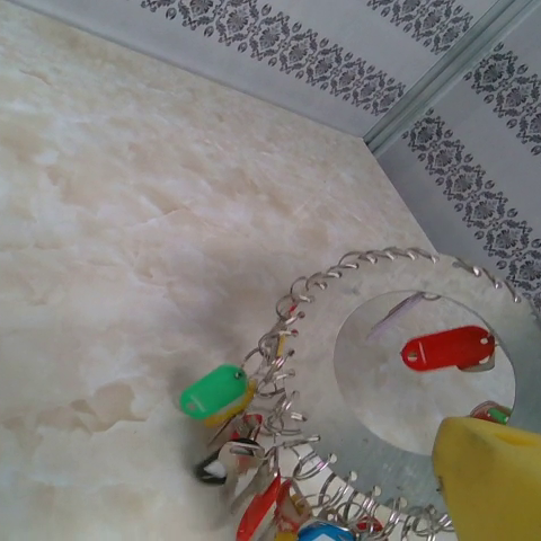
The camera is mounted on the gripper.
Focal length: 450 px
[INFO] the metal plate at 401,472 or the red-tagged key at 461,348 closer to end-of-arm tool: the metal plate
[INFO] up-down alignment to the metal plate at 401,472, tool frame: down: 4 in
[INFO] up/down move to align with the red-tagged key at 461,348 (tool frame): down: 3 in
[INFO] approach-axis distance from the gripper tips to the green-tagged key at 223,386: 5 in
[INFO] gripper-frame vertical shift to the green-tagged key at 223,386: down: 4 in
